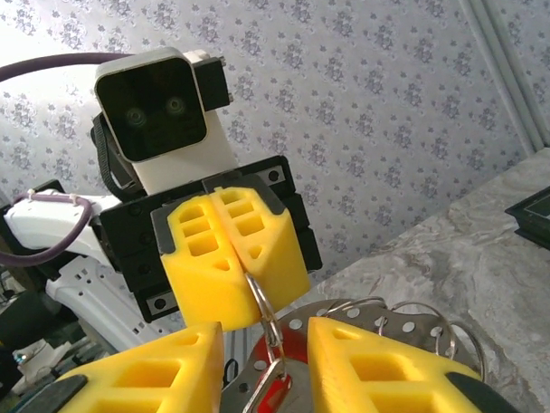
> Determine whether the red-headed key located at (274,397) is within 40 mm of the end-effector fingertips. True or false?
true
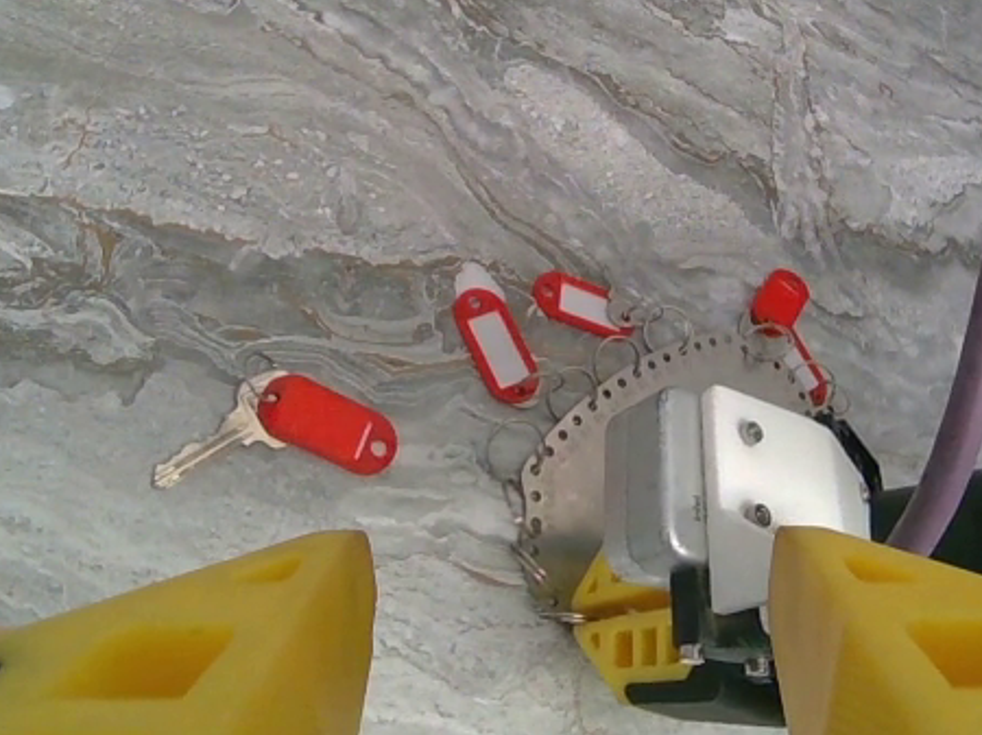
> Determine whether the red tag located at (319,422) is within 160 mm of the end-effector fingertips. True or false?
false
